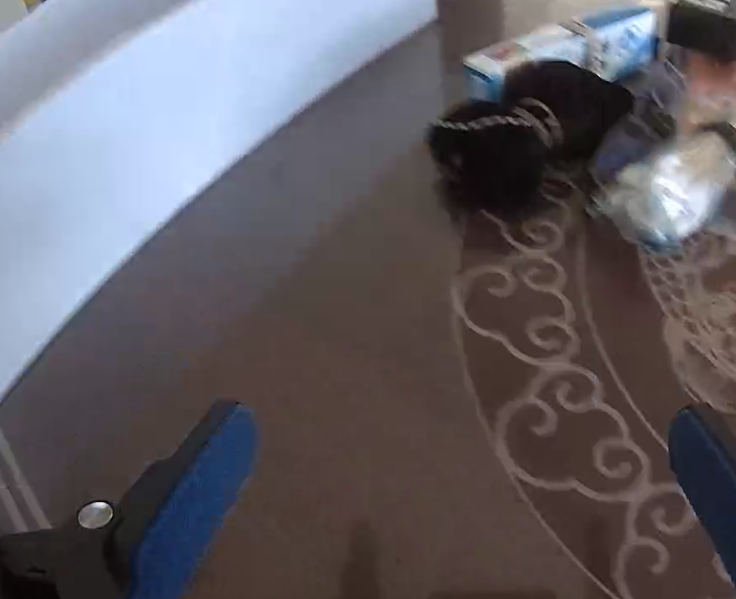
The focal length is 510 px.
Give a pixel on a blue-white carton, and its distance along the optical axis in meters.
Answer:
[559, 51], 0.217 meters

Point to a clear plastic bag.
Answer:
(701,180)

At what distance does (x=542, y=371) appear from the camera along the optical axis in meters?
0.165

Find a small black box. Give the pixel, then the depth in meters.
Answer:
(709, 22), 0.239 meters

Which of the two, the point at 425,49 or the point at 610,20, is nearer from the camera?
the point at 610,20

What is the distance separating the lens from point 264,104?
0.265 metres

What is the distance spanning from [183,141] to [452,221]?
0.453 feet

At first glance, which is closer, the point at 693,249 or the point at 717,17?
the point at 693,249

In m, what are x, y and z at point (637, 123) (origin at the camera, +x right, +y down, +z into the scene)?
(0.125, -0.083, 0.208)

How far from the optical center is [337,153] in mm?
256

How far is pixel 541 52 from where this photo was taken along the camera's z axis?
21.4 centimetres

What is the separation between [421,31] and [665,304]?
10.40 inches

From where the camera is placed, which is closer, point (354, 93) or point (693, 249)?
point (693, 249)

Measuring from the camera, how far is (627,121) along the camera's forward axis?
20.6 centimetres

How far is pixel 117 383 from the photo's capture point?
19.8 cm

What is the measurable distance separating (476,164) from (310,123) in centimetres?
11.7

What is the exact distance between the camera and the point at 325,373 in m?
0.182

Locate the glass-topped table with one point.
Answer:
[367, 314]

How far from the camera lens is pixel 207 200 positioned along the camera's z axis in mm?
253

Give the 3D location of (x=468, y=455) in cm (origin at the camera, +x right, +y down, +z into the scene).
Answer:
(3.0, 4.9, 15.4)

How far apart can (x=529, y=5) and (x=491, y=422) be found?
0.334m
